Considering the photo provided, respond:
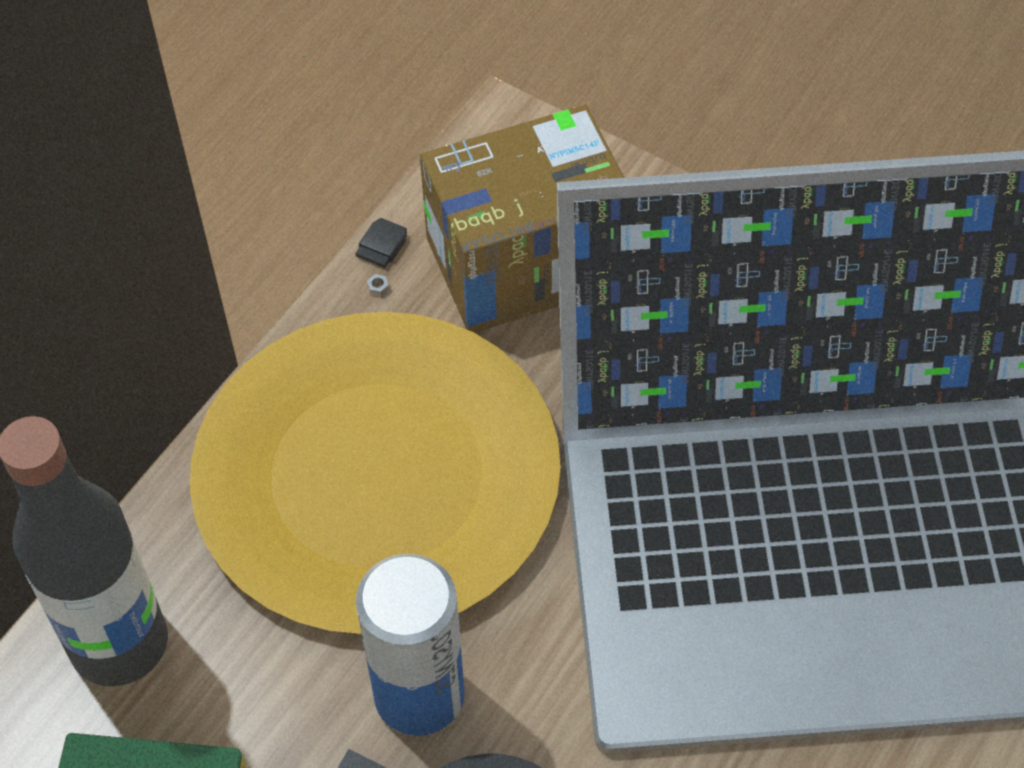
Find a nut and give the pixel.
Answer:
(378, 280)

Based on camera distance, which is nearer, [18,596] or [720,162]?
[18,596]

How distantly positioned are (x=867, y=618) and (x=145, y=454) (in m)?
1.048

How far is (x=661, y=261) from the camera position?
1.092 metres

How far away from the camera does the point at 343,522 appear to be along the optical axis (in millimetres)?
1155

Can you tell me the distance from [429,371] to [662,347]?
6.43 inches

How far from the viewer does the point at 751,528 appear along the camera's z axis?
1.139 meters

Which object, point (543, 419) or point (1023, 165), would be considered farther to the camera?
point (543, 419)

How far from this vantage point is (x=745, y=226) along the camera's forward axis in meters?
1.080

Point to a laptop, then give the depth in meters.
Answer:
(796, 448), 1.169 meters

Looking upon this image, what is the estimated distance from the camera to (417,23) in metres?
2.559

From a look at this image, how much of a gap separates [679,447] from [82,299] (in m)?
0.748

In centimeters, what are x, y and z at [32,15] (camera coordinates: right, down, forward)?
(-37.3, -28.6, 145.7)

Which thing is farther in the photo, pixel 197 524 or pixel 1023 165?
pixel 197 524

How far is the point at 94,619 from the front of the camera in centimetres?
102.7

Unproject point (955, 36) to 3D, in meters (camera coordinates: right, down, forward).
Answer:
(0.600, -0.470, 2.534)

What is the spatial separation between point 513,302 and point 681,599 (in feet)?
0.762

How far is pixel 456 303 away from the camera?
124.0cm

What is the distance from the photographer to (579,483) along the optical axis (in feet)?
3.800
